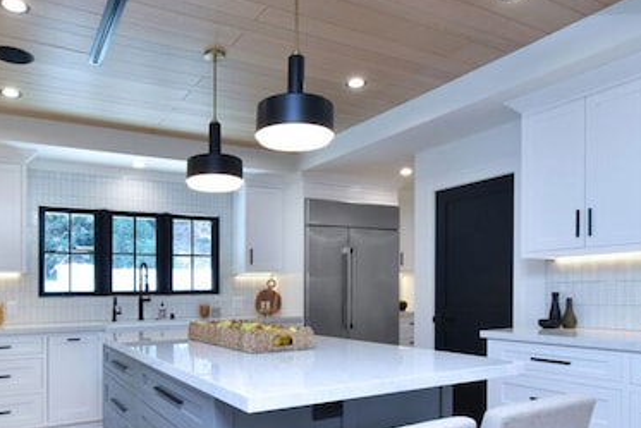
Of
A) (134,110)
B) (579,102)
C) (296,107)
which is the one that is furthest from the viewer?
(134,110)

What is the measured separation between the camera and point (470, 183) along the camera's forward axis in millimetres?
4149

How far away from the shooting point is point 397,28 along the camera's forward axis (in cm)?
284

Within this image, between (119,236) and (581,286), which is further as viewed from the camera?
(119,236)

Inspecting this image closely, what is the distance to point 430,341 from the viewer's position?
4298 millimetres

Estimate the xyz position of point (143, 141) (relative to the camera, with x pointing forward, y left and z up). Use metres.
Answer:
(4.37, 1.52, 0.60)

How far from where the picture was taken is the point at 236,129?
4449 millimetres

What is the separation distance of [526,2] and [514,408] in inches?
77.2

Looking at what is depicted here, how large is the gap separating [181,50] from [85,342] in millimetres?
2525

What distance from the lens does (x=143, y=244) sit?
485cm

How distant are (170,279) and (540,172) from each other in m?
3.33

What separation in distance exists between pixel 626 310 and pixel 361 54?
216cm

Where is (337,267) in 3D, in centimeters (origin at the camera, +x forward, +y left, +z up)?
(523, -16, -55)

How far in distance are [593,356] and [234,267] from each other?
3331mm

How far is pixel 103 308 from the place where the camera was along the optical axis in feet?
14.9

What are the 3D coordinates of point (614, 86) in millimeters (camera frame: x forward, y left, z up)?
(3083, -1569, 665)

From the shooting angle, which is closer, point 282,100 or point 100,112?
point 282,100

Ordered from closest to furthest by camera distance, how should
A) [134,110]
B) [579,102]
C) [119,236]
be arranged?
1. [579,102]
2. [134,110]
3. [119,236]

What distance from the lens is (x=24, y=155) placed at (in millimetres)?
4055

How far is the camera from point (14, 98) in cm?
353

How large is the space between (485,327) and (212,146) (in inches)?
94.8

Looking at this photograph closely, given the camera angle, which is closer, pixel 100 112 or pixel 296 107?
pixel 296 107

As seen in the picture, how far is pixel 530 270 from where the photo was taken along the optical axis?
3.64m
